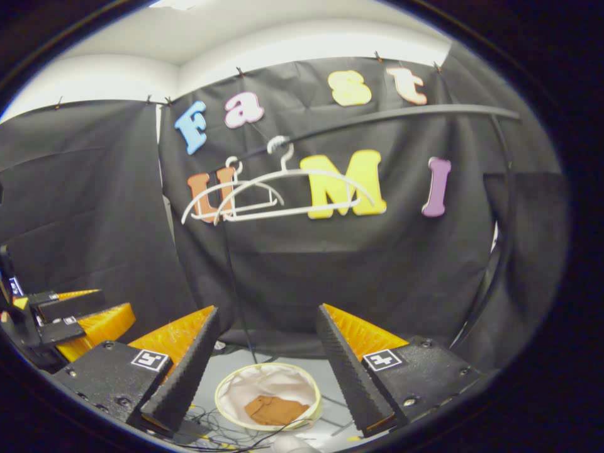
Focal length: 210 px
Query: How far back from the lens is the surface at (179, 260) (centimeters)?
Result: 104
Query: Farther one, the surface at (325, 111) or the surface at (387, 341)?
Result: surface at (325, 111)
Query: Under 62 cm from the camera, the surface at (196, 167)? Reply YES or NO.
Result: NO.
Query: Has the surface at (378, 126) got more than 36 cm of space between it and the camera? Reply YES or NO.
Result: YES.
